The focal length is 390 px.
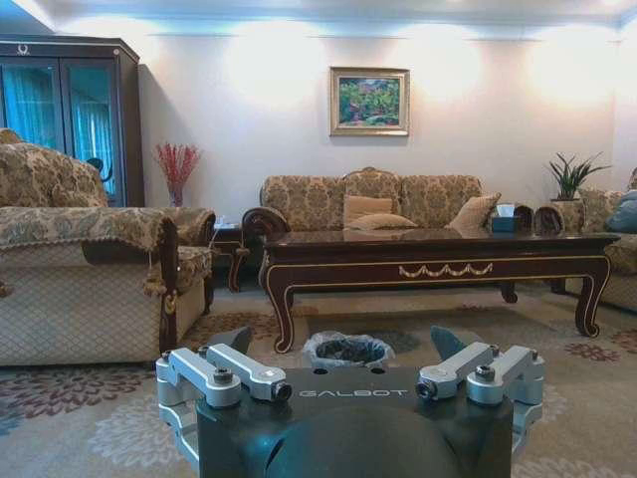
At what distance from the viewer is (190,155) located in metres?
3.690

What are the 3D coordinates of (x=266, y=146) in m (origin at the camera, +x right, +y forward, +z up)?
(-0.520, 3.804, 0.948)

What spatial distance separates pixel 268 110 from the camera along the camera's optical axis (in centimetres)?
377.8

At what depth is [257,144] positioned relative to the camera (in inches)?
149.41

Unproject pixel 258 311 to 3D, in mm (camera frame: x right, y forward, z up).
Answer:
(-400, 2551, -433)

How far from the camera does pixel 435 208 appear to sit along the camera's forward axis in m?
3.624

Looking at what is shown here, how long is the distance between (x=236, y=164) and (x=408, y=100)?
1.809m

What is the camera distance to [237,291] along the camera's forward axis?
10.246ft

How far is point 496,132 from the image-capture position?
13.000 ft

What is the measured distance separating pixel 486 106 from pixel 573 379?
3.194 meters

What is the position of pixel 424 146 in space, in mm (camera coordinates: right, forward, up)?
(1050, 3924, 980)

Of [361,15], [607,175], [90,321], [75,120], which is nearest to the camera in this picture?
[90,321]

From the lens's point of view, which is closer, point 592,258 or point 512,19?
point 592,258

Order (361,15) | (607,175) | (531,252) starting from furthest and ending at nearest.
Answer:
(607,175), (361,15), (531,252)

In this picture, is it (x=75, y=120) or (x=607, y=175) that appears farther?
(x=607, y=175)

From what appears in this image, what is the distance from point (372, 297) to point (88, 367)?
6.106 ft

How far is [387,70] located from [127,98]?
241.5 centimetres

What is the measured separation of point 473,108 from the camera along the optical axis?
392.5 cm

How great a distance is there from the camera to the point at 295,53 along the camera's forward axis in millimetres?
3754

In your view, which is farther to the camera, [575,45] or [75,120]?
[575,45]

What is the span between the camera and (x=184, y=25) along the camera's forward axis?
143.85 inches

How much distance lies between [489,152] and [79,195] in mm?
3627

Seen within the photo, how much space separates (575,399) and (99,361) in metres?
1.793
